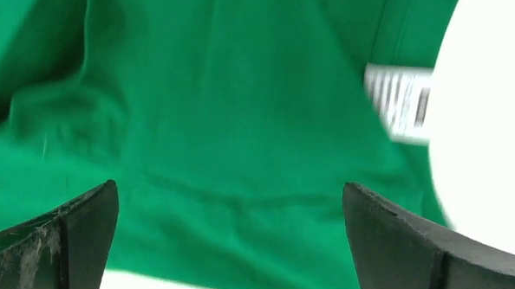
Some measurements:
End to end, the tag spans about 1.3 inches.
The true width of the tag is 0.9 inches.
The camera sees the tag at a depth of 6.7 inches.
